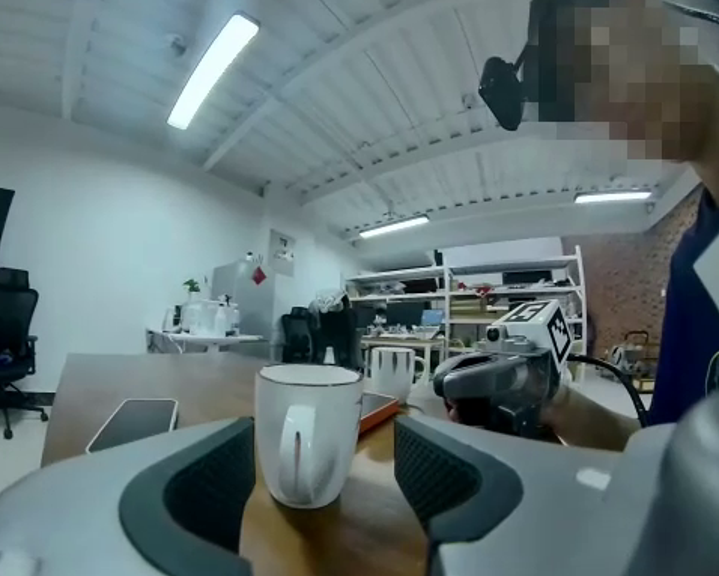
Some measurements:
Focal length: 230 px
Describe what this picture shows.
A gripper's open jaws are around a white mug on a wooden table, with a phone, another mug and a person holding a device nearby, in a room with shelves and office chairs.
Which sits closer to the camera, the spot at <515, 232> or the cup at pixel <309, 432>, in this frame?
cup at pixel <309, 432>
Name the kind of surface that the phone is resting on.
It is resting on a brown wooden table.
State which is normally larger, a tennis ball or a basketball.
A basketball is normally larger than a tennis ball.
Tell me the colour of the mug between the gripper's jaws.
The mug is white.
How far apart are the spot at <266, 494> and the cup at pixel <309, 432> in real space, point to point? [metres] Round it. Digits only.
0.1
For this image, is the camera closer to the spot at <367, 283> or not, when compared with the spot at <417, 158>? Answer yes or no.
No.
